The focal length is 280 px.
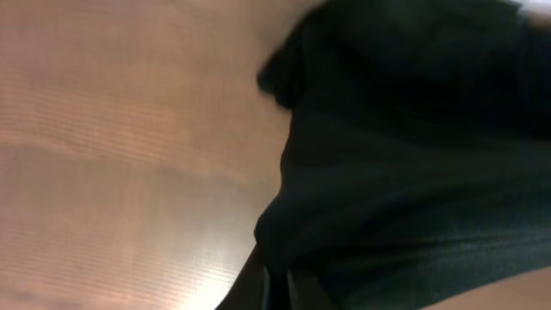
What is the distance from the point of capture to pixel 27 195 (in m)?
0.368

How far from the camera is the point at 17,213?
365 millimetres

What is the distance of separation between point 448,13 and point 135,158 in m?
0.509

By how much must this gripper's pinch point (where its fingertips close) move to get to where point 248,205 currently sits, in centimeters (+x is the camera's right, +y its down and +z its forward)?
(-3.9, 3.6, 29.2)

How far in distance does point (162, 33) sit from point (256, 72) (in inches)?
5.78

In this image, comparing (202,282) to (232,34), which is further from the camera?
(232,34)

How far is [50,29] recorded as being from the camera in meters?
0.390

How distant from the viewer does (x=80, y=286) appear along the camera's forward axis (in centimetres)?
36.3

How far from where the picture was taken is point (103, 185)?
0.376 meters

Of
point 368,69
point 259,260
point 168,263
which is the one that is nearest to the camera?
point 259,260

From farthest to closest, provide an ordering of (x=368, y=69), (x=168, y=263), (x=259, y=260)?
1. (x=368, y=69)
2. (x=168, y=263)
3. (x=259, y=260)

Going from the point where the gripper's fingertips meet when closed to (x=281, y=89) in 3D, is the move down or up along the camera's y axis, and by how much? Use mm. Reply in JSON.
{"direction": "up", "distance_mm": 127}

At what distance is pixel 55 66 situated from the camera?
0.386 meters

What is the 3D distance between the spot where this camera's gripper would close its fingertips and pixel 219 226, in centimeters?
30.4

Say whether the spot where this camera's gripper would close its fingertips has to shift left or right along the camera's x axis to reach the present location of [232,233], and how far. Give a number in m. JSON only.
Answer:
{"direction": "left", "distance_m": 0.061}

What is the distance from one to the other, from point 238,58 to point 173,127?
136mm

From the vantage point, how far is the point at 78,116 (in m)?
0.382

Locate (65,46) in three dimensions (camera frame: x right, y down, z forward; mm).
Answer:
(-298, -154, 389)

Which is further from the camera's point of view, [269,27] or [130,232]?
[269,27]

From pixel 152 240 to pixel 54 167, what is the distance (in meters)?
0.165

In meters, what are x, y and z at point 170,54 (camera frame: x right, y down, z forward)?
(-0.153, -0.144, 0.399)

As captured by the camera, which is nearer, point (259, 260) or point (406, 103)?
point (259, 260)

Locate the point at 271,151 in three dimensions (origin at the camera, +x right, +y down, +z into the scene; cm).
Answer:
(-0.8, -0.5, 39.6)

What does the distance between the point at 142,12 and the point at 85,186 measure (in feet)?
0.848

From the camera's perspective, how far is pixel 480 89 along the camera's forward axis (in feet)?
1.295

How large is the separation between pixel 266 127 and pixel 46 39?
1.093 feet

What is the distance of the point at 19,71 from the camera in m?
0.382
